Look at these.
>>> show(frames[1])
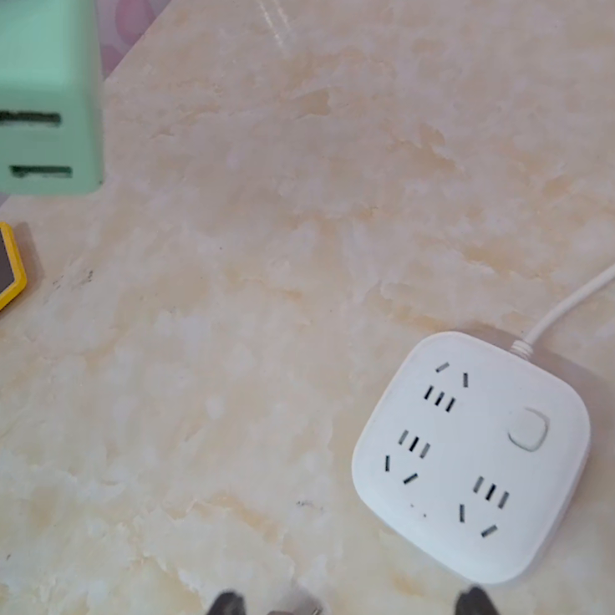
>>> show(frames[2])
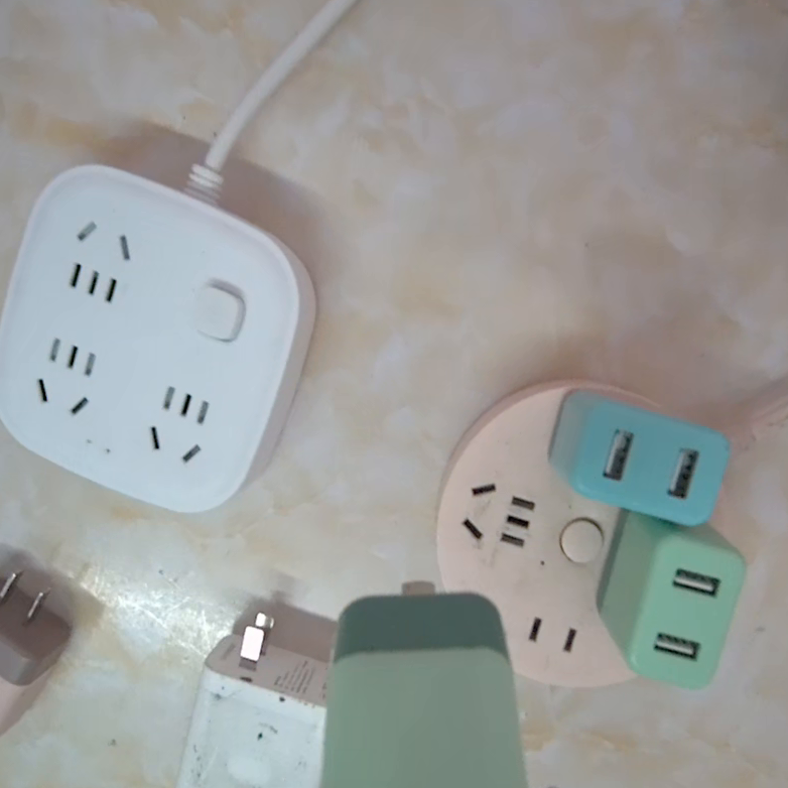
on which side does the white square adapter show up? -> Left.
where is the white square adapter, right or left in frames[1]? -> Right.
